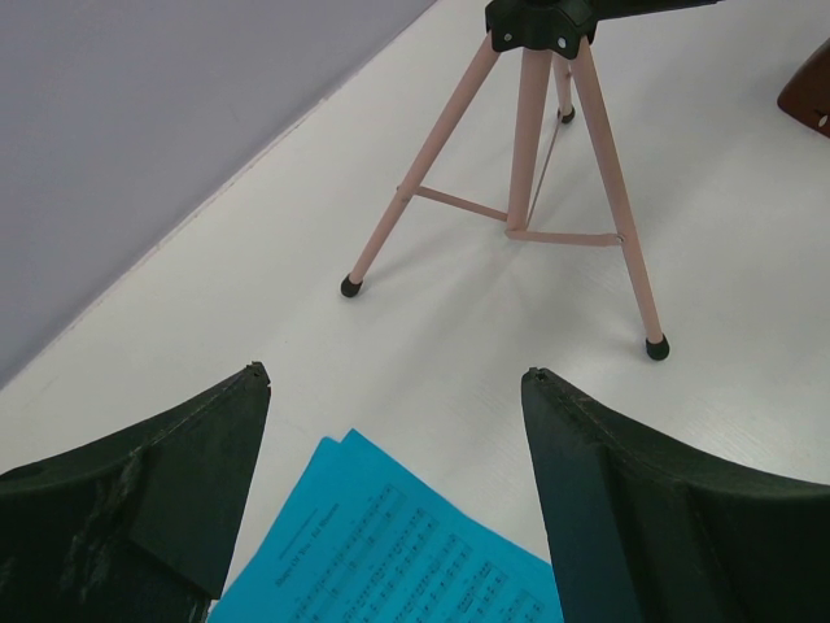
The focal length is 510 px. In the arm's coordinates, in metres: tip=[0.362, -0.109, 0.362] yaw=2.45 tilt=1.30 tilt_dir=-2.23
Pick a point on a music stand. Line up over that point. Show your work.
Music stand: pixel (554, 31)
Spot straight below the gripper: (460, 494)
Offset right in the picture ≈ 0.076 m
Offset up in the picture ≈ 0.219 m
Picture right, in the arm's axes = (cos(yaw), sin(yaw)) = (cos(2.45), sin(2.45)) = (-0.770, 0.638)
Picture up, in the arm's axes = (-sin(yaw), cos(yaw)) = (-0.638, -0.770)
Move = offset right × picture right + offset up × picture up = 0.076 × (-0.770, 0.638) + 0.219 × (-0.638, -0.770) = (-0.198, -0.120) m
Goal = tip + move = (0.362, -0.109) + (-0.198, -0.120) = (0.164, -0.229) m
Distance to move = √((-0.198)² + (-0.120)²) = 0.232 m
Already lined up (within 0.02 m)? 0.232 ≥ 0.02, so no
